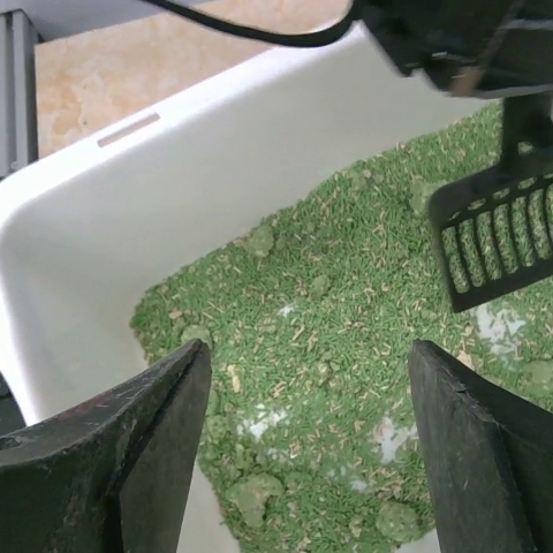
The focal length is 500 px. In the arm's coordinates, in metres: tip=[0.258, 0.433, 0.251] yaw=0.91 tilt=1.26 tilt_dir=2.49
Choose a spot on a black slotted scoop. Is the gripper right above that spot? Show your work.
Black slotted scoop: at (513, 216)
Going straight down, the gripper lands at: (330, 427)
Offset right in the image: about 0.103 m
Offset up in the image: about 0.095 m
Image right, in the arm's axes = (cos(yaw), sin(yaw)) = (cos(0.91), sin(0.91)) = (0.614, 0.790)
Image up, in the arm's axes = (-sin(yaw), cos(yaw)) = (-0.790, 0.614)
Move = offset right * image right + offset up * image up = 0.103 * (0.614, 0.790) + 0.095 * (-0.790, 0.614) = (-0.012, 0.140) m
Target = tip + move = (0.258, 0.433) + (-0.012, 0.140) = (0.246, 0.573) m
Length of the move = sqrt((-0.012)^2 + 0.140^2) = 0.141 m
Lined up (within 0.02 m)? 0.141 >= 0.02, so no
